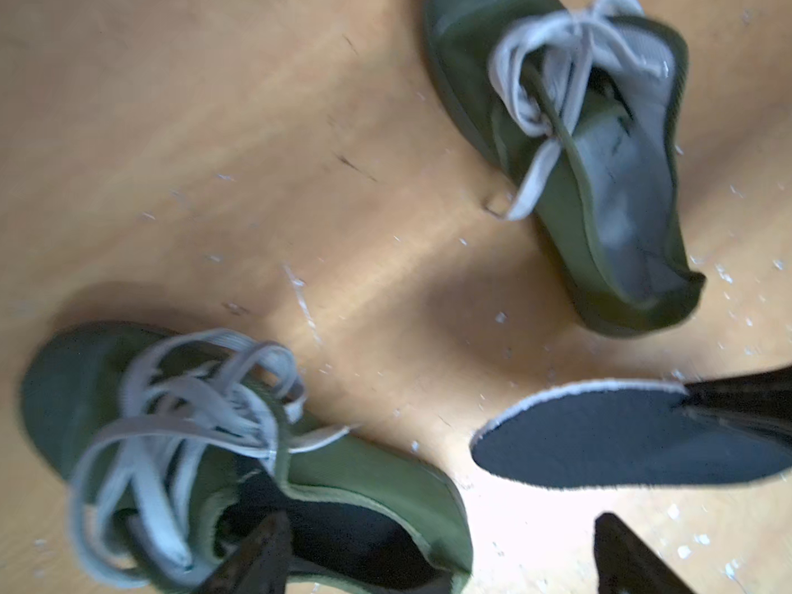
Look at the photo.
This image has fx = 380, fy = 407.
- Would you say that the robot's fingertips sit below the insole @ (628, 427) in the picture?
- Yes
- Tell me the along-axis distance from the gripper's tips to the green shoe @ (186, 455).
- Around 50 mm
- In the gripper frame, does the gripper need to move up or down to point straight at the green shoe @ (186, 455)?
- Down
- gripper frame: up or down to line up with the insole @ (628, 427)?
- Down
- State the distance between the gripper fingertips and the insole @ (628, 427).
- Around 115 mm
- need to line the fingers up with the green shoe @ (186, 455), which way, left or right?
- Left
